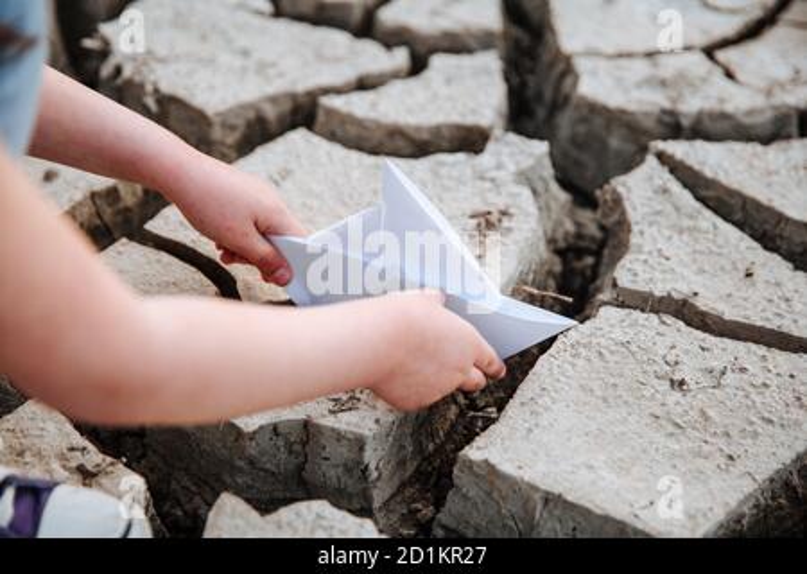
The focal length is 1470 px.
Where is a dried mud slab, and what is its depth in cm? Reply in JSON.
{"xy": [422, 110], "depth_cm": 123.1}
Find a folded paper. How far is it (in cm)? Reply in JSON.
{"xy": [411, 262], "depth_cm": 95.5}
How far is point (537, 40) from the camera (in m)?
1.424
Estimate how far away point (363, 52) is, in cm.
132.3
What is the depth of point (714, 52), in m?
1.326
